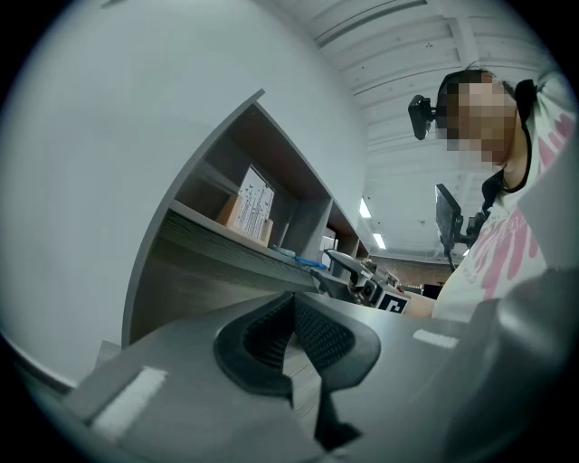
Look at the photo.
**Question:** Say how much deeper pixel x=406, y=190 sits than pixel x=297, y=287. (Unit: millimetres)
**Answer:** Approx. 1467 mm.

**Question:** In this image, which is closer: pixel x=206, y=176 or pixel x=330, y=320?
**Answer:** Pixel x=330, y=320.

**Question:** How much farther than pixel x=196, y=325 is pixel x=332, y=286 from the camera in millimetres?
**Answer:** Approx. 197 mm.

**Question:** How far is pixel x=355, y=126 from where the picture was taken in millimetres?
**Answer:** Approx. 974 mm.

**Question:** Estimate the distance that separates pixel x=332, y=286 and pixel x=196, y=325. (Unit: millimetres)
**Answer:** Approx. 245 mm.

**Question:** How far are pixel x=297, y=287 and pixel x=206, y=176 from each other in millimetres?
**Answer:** Approx. 468 mm.

